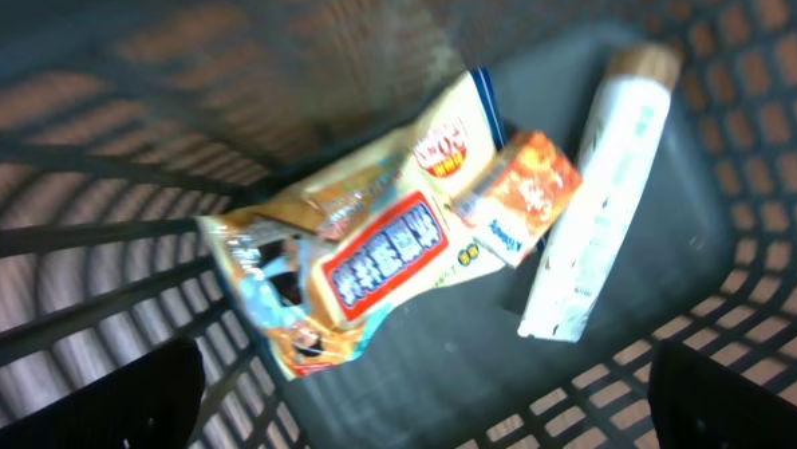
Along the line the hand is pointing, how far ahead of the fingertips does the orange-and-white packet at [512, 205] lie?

17.1 cm.

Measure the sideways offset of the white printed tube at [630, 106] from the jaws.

Right 14.2 cm.

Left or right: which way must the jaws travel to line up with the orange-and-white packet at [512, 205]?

Right.

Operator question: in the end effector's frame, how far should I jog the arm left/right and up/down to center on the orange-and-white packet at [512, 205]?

Right 5.7 cm / down 4.4 cm.

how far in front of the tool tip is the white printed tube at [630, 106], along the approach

22.3 cm.

